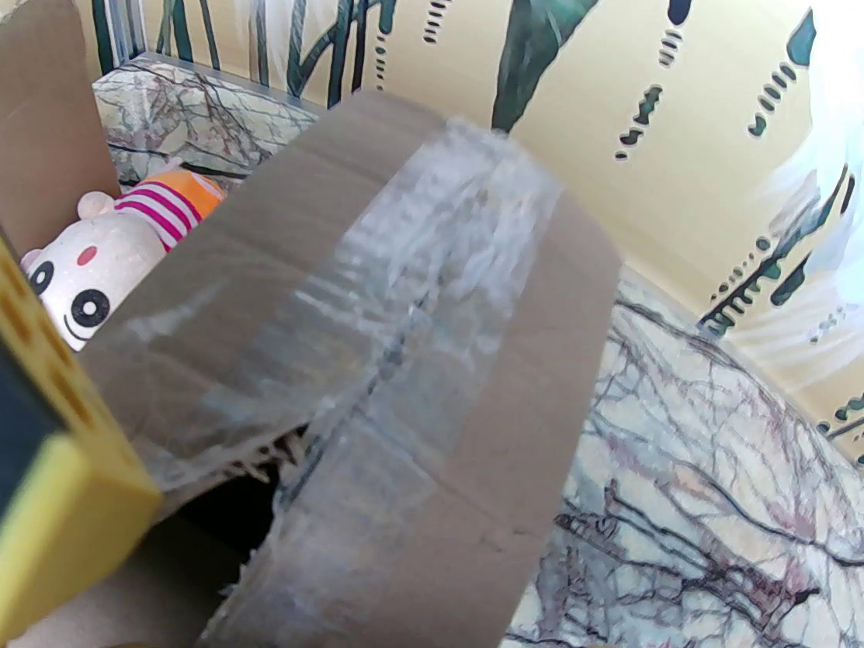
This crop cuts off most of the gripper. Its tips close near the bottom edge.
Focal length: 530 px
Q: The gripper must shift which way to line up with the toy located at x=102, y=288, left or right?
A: I'd say left.
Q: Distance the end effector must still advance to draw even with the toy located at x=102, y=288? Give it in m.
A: 0.186 m in the pointing direction.
